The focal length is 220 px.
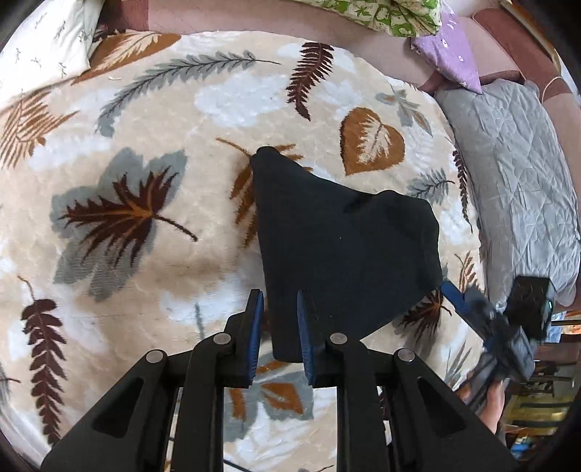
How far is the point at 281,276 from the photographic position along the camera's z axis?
0.17 meters

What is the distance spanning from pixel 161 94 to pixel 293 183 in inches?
7.48

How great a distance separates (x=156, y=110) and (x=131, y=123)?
0.03 meters

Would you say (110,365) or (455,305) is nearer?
(110,365)

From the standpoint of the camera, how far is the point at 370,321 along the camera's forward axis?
0.580ft

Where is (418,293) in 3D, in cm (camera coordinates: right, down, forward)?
(14.3, 5.7, 19.4)

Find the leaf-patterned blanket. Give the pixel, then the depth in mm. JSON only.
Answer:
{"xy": [145, 153], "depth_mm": 176}

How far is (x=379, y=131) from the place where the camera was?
0.959 feet

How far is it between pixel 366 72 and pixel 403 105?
0.340 ft

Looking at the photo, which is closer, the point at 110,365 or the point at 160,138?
the point at 110,365

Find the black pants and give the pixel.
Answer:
[341,240]

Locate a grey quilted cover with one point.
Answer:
[516,163]

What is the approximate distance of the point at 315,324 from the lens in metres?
0.09

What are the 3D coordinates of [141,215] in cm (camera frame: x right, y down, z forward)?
(-12.0, -2.0, 16.7)

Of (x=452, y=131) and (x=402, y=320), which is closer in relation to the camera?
(x=402, y=320)

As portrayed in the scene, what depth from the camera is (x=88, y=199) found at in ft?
0.49

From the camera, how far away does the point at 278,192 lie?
0.589 feet

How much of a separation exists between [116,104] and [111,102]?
1.1cm

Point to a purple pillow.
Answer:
(447, 55)

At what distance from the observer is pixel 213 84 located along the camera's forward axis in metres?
0.21

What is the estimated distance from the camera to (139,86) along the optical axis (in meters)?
0.18
